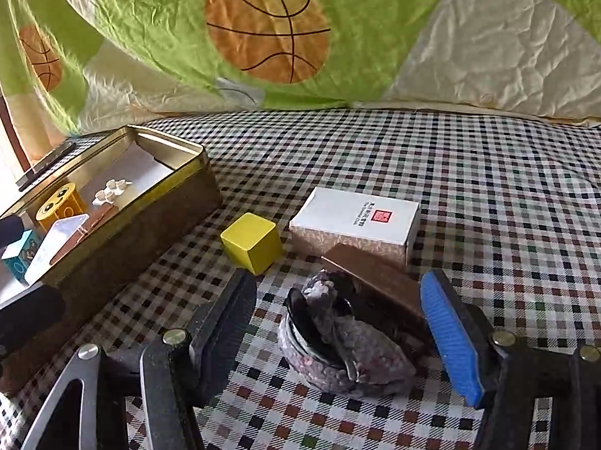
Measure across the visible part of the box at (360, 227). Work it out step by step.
Real span ≈ 7.8 cm
Endpoints: (294, 217), (415, 236)
Apparent span = sqrt((415 - 294)^2 + (236 - 217)^2) = 122 px
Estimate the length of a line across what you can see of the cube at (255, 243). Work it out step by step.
Real span ≈ 3.8 cm
Endpoints: (234, 221), (273, 262)
Apparent span = sqrt((273 - 234)^2 + (262 - 221)^2) = 57 px
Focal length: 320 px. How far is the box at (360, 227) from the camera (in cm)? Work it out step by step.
Depth = focal length * real span / apparent span = 320 * 7.8 / 122 = 20.5 cm
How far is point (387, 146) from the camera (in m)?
0.32
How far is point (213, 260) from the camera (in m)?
0.21
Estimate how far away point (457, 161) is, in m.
0.28
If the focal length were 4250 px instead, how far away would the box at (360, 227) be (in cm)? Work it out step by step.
Depth = focal length * real span / apparent span = 4250 * 7.8 / 122 = 271.7 cm
